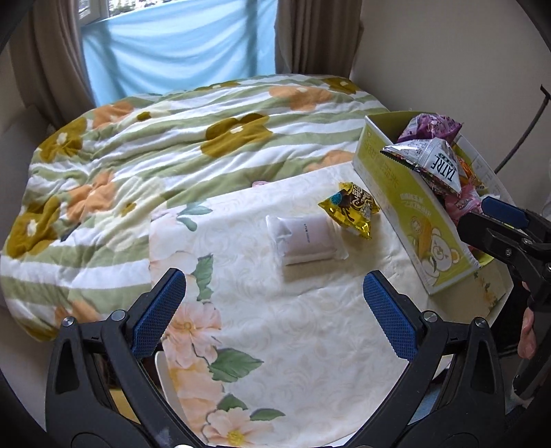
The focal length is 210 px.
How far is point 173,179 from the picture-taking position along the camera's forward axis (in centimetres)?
61.8

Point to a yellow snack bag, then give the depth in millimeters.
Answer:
(351,209), 297 millimeters

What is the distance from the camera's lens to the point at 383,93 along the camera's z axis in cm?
104.6

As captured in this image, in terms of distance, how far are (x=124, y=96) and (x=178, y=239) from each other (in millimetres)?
1351

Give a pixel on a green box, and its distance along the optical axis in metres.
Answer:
(413, 214), 0.271 metres

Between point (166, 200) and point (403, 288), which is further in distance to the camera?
point (166, 200)

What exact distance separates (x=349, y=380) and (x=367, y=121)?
396mm

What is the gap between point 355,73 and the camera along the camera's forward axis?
3.920 feet

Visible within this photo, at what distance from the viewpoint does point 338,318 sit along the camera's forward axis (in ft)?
0.838

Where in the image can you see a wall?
(448, 52)

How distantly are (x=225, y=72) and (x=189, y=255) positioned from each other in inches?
53.18

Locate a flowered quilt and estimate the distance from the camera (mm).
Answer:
(172, 145), 718 mm

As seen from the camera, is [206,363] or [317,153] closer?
[206,363]

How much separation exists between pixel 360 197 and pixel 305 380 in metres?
0.273

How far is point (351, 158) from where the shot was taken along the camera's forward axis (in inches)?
28.25

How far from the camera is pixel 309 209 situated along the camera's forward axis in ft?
1.167

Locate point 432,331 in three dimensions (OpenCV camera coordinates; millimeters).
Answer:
(59, 46, 54)

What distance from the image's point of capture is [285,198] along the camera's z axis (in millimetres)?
368

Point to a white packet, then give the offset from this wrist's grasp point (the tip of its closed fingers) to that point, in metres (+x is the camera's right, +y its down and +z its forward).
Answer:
(307, 238), offset (0.043, 0.003, 0.157)

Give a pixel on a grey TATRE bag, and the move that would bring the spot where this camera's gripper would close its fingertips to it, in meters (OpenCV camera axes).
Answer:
(430, 162), offset (0.188, -0.093, 0.071)

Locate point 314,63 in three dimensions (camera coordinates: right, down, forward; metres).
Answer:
(0.272, -1.023, 1.202)

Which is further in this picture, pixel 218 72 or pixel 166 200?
pixel 218 72

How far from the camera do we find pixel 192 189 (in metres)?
0.597
